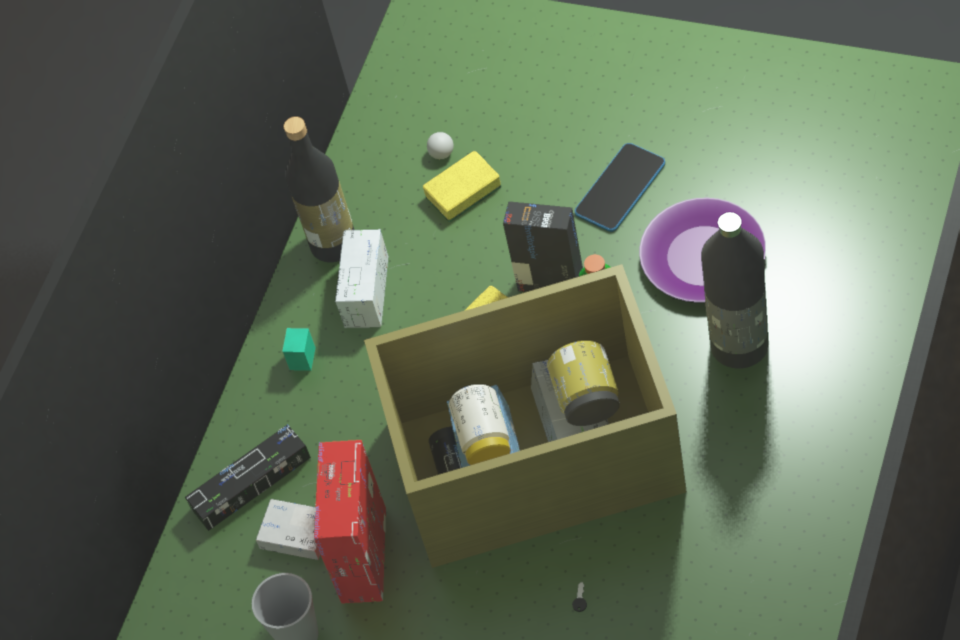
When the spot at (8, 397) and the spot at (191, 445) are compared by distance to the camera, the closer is the spot at (8, 397).
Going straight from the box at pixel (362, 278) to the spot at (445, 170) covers 26 cm.
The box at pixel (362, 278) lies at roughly 347 cm from the camera.
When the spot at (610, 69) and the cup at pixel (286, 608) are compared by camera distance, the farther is the spot at (610, 69).
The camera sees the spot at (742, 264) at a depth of 317 cm.
